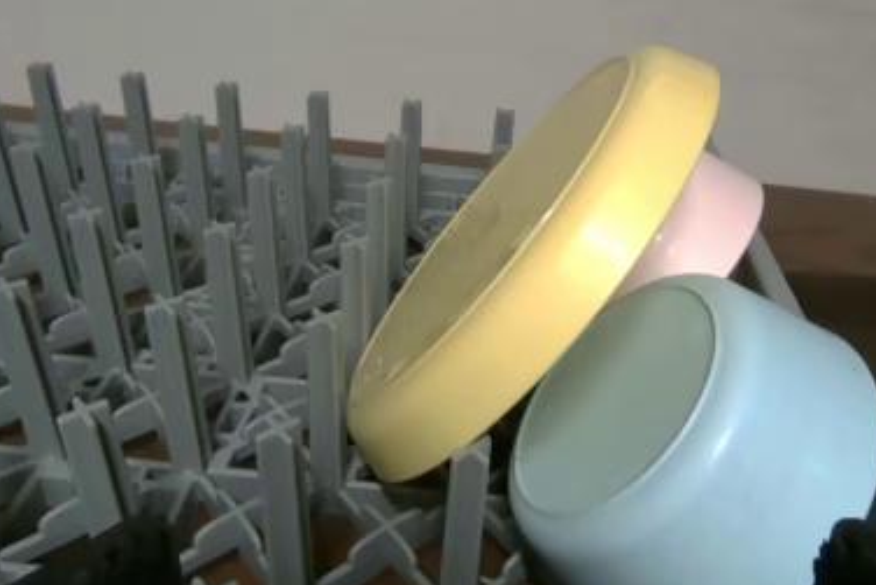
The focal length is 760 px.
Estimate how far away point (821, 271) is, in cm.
50.1
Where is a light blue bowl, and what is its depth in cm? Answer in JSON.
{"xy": [707, 448], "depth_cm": 19.0}
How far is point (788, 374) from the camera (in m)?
0.200
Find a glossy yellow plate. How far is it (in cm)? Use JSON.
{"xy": [544, 250], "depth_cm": 19.3}
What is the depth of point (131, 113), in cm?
43.7
